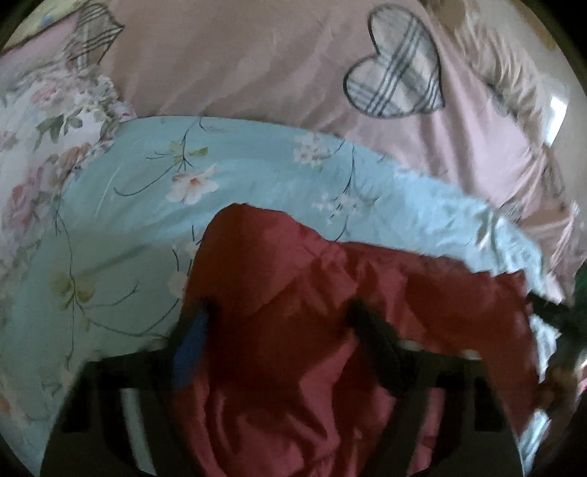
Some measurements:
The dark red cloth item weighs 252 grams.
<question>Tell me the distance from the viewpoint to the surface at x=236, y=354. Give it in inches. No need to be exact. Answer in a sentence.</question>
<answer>The distance between the lens and the surface at x=236, y=354 is 4 inches.</answer>
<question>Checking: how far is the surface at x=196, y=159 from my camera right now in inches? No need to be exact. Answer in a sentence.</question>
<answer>In camera coordinates, the surface at x=196, y=159 has a depth of 11 inches.</answer>
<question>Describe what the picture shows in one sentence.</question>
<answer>A rumpled dark red cloth item lies on a light blue floral fabric, with pink fabric bearing a checked heart behind it and blurry dark gripper fingers in the foreground.</answer>
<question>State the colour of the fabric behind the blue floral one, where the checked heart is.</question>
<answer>The fabric with the checked heart is dusty pink.</answer>
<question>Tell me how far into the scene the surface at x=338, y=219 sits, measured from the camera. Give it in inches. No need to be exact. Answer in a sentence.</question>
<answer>The depth of the surface at x=338, y=219 is 12 inches.</answer>
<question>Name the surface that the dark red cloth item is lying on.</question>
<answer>A light blue floral fabric</answer>
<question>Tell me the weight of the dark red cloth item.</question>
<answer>The dark red cloth item weighs 252 grams.</answer>
